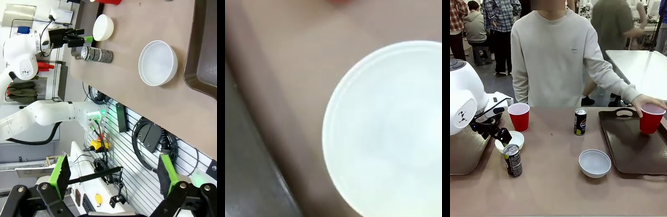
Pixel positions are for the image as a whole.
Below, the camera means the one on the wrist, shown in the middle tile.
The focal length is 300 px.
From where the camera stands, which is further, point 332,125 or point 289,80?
point 289,80

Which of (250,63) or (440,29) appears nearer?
(440,29)

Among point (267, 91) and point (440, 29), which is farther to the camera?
point (267, 91)

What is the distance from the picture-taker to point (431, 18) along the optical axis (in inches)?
8.14

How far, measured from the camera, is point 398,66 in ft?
0.544

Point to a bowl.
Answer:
(420, 135)

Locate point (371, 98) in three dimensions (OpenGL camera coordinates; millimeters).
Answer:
(21, 5, -170)

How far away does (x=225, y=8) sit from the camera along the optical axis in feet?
0.806

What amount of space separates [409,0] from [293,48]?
95mm

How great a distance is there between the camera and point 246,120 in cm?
23.5

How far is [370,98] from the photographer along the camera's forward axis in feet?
0.559

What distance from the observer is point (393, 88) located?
0.168 m

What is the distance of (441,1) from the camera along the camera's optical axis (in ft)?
0.673

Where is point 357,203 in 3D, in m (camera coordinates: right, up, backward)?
(0.013, -0.055, -0.168)

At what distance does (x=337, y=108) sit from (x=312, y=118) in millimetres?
58

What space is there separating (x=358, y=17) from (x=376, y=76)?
71mm

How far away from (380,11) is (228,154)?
165mm

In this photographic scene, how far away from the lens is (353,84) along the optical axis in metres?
0.170
